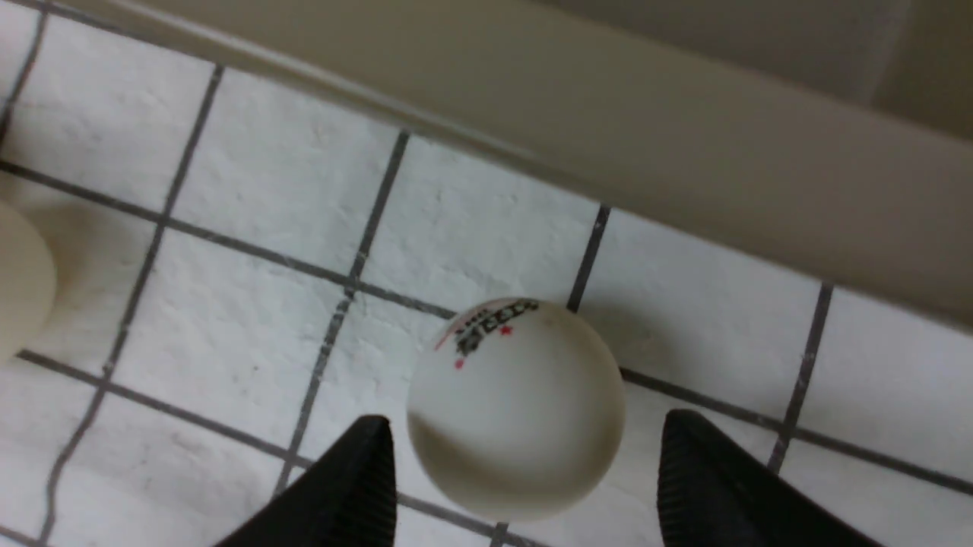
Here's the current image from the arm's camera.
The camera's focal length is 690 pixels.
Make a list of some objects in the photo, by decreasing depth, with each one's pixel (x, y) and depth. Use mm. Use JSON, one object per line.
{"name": "white ping pong ball", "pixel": [28, 271], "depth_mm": 141}
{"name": "white ping pong ball", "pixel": [516, 408], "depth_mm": 109}
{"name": "beige plastic box", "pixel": [850, 166], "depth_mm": 60}

